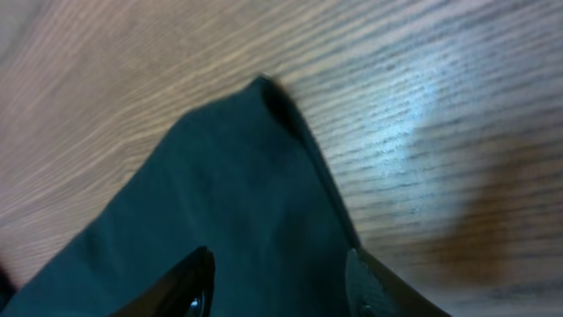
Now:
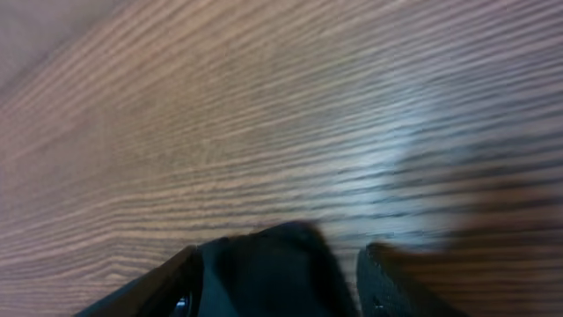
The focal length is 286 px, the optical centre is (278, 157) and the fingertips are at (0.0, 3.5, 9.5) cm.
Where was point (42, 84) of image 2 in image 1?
[41, 35]
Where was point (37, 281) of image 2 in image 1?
[70, 199]
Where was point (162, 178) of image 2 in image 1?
[153, 82]
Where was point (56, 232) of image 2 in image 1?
[77, 156]
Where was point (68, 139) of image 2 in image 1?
[71, 76]
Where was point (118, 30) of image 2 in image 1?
out of view
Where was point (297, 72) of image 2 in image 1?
out of view
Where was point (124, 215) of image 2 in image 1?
[128, 123]
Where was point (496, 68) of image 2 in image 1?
out of view
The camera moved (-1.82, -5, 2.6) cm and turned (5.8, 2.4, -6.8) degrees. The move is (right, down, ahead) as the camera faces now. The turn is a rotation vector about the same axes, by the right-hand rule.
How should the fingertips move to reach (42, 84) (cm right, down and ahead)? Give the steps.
Match in image 1: (41, 35)
Lens distortion: small
Corrected for the turn = (41, 35) rotated by (-5.8, -2.4, 6.8) degrees = (45, 37)
Parallax in y = 37 - 84 = -47 px
Pixels from centre = 37 - 157 = -120 px
Depth = (focal length × move down - pixels from centre × move ahead) / parallax = (286 × (-5) - (-120) × 2.6) / (-47) = (-1430 - (-312)) / (-47) = -1118 / (-47) = 23.8 cm
Right of the camera ≈ -19.9 cm
Down from the camera ≈ -6.1 cm
Offset = (right, down, depth) - fingertips = (-19.9, -6.1, 23.8) - (0.0, 3.5, 9.5) = (-19.9, -9.6, 14.3) cm
Between the fingers? no
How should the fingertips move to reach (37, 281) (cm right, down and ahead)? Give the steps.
Match in image 1: (70, 199)
Lens distortion: small
Corrected for the turn = (70, 199) rotated by (-5.8, -2.4, 6.8) degrees = (42, 204)
Parallax in y = 204 - 281 = -77 px
Pixels from centre = 204 - 157 = 47 px
Depth = (focal length × move down - pixels from centre × move ahead) / parallax = (286 × (-5) - 47 × 2.6) / (-77) = (-1430 - 122.2) / (-77) = -1552.2 / (-77) = 20.2 cm
Right of the camera ≈ -17.3 cm
Down from the camera ≈ 8.8 cm
Offset = (right, down, depth) - fingertips = (-17.3, 8.8, 20.2) - (0.0, 3.5, 9.5) = (-17.3, 5.3, 10.7) cm
Between the fingers? no
